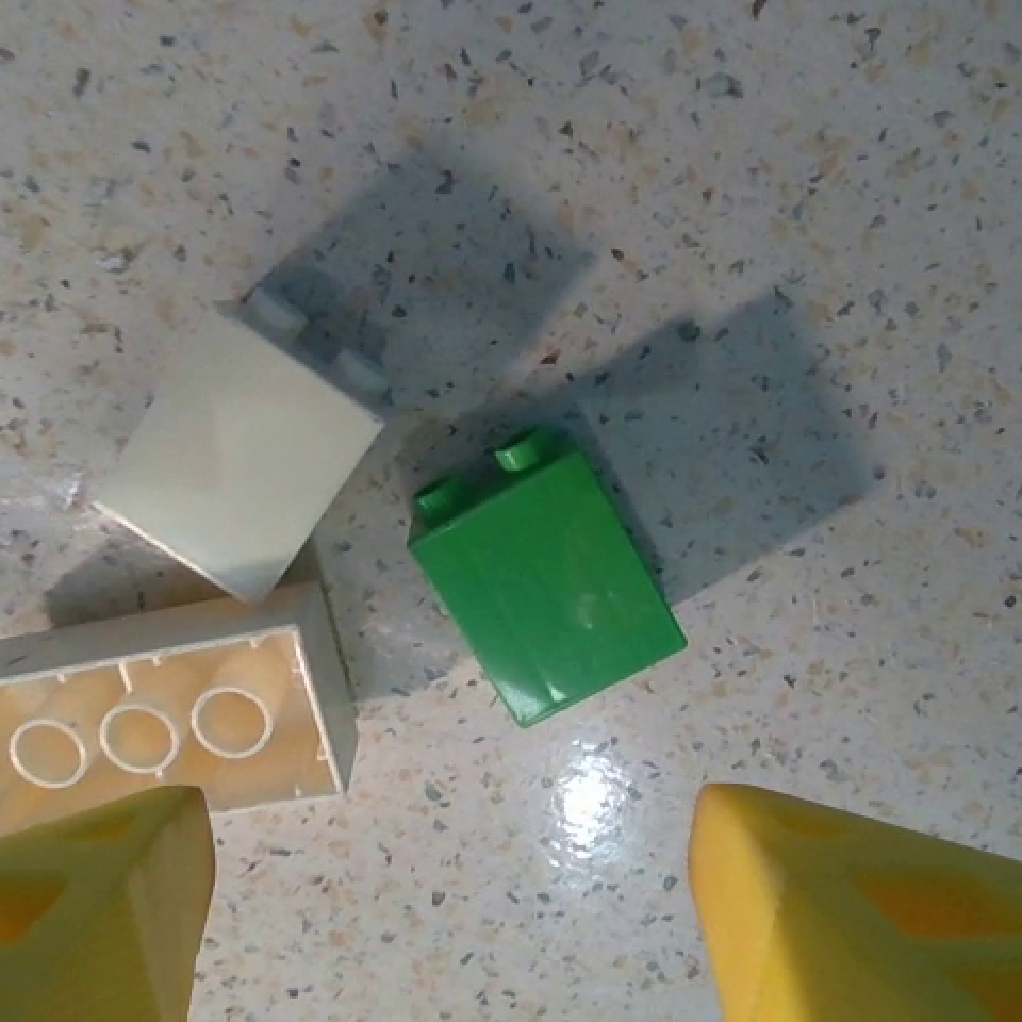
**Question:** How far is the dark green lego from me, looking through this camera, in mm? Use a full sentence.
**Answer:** From the lens, the dark green lego is about 132 mm away.

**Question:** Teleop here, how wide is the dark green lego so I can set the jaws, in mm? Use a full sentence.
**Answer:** To fit around the dark green lego, the fingers should spread 30 mm.

